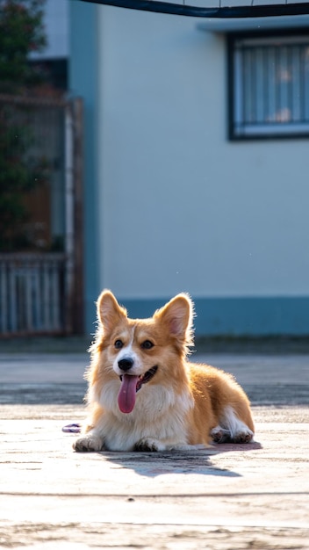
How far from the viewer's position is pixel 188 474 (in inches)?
214

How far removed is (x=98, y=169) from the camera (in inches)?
666

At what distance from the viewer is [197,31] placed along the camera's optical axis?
16.5 meters

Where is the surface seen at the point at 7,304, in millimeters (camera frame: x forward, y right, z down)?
(16188, -1896, 379)

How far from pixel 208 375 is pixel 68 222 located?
967 cm

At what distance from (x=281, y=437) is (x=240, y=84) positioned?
1040cm

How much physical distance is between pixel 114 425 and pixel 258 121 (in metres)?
10.7

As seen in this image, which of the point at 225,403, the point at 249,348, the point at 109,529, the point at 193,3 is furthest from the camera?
the point at 249,348

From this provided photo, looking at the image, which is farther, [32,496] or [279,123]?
[279,123]

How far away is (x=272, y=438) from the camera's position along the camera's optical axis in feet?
22.7

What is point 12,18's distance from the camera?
19266 mm

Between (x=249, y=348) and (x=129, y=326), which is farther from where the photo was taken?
(x=249, y=348)

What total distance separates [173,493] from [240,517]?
556mm

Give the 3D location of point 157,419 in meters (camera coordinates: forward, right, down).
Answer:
(6.45, 0.02, 0.74)

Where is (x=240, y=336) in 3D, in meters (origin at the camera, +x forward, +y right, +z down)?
(16.45, 1.13, 0.80)

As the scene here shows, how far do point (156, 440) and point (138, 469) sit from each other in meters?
0.76

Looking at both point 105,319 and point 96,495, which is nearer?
point 96,495

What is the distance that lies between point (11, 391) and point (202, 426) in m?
3.60

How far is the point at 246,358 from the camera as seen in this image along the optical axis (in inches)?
522

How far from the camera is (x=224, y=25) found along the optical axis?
53.0 feet

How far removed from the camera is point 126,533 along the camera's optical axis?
162 inches

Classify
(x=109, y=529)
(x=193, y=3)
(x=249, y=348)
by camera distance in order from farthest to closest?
(x=249, y=348) > (x=193, y=3) > (x=109, y=529)

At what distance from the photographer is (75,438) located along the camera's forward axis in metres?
6.57
